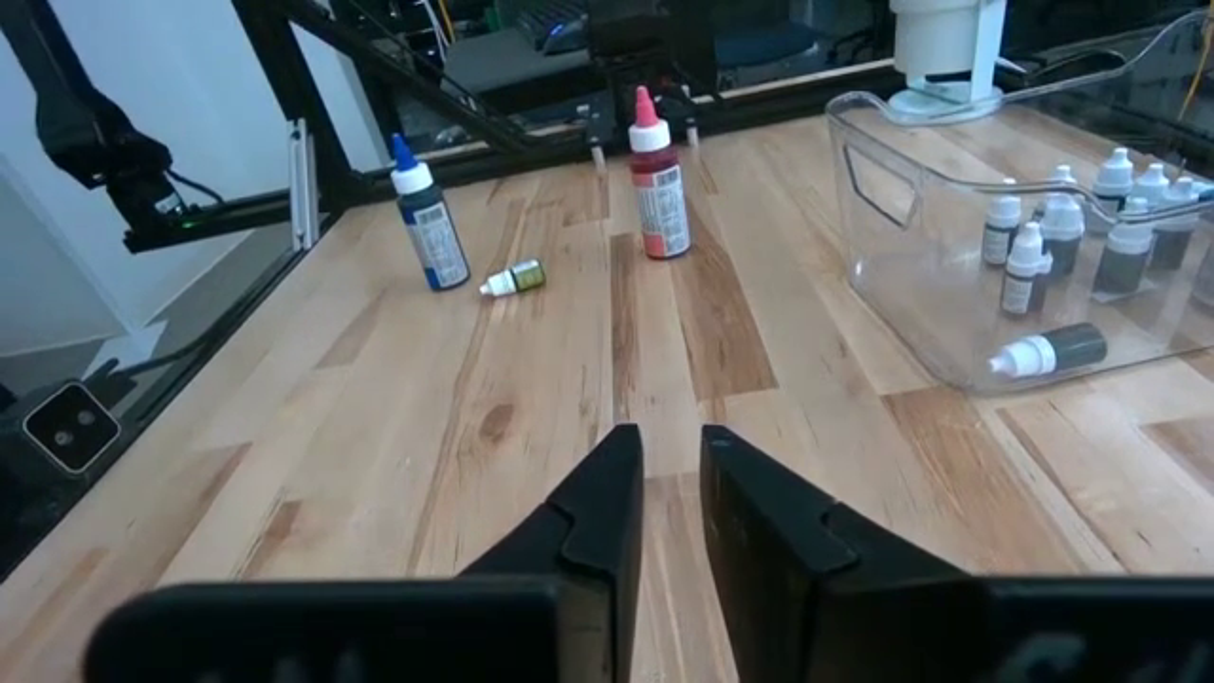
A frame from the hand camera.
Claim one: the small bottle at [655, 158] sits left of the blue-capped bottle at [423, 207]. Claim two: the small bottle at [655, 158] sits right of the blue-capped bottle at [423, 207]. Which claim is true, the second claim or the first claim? the second claim
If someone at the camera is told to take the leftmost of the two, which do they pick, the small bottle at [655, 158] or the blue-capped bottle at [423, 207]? the blue-capped bottle
